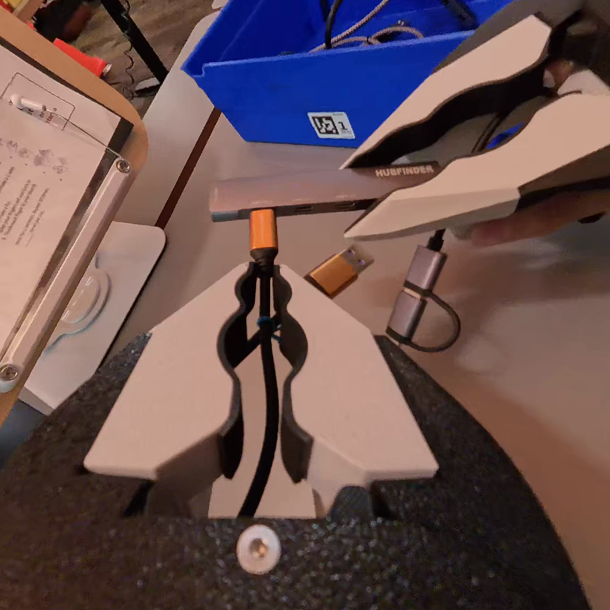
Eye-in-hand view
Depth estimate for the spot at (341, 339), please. The camera is 9.7 centimetres from the spot at (341, 339).
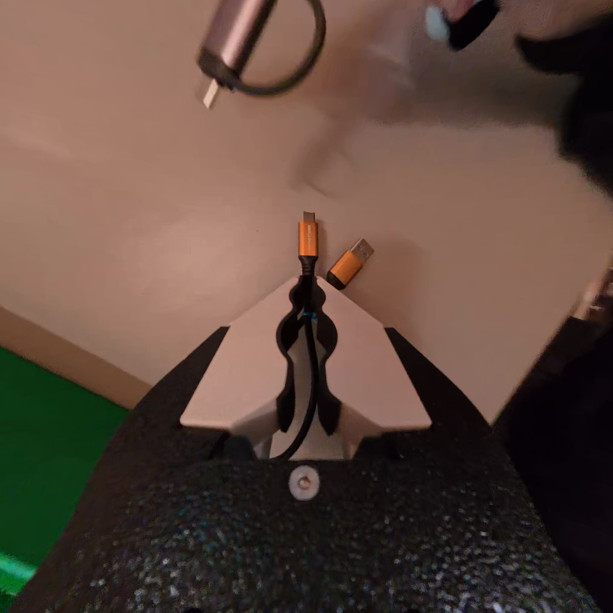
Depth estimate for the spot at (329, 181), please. The camera is 17.5 centimetres from the spot at (329, 181).
